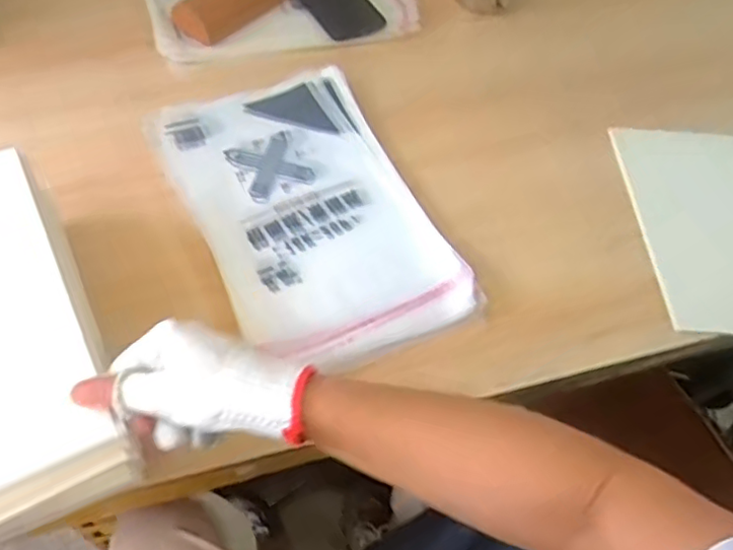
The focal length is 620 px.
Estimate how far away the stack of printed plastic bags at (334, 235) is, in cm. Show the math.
Opposite edges: (245, 92), (371, 354)
Physical size ≈ 28.4 cm
Size in pixels = √((371 − 245)² + (354 − 92)²) = 291 px
Depth = focal length × physical size / size in pixels = 620 × 28.4 / 291 = 60.5 cm
